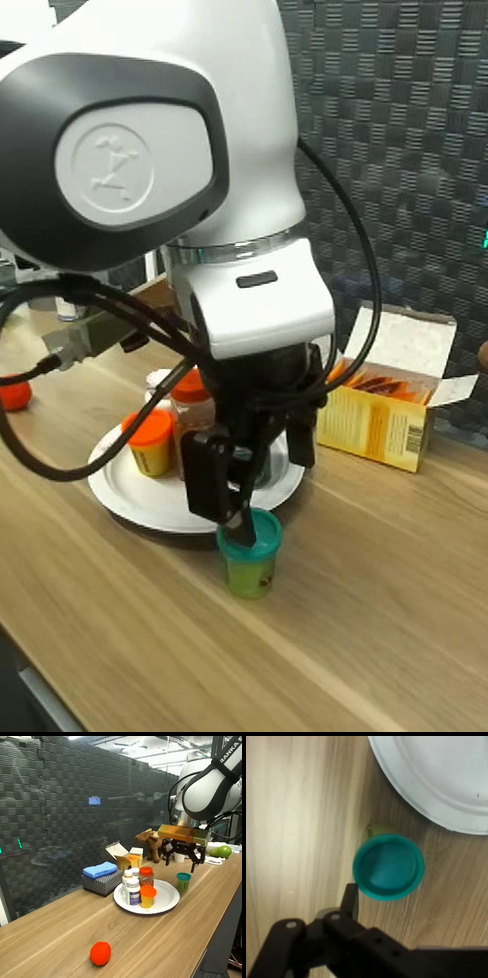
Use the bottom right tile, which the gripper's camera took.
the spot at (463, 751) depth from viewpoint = 19.0 centimeters.
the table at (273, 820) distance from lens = 20.8 centimeters.
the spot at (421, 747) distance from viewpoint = 18.5 centimeters.
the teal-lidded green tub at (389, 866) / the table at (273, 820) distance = 10.6 centimeters.
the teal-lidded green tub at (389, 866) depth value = 17.3 centimeters.
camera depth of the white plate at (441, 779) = 19.4 centimeters.
